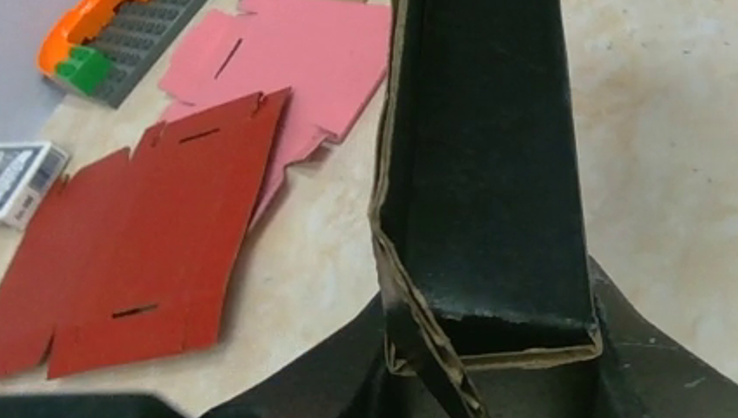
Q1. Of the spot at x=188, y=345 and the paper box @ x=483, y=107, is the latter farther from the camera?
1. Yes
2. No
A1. 2.

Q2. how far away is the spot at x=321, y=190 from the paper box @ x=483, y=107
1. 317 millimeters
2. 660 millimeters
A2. 1.

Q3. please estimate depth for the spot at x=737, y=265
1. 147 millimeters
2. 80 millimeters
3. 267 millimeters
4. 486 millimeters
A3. 3.

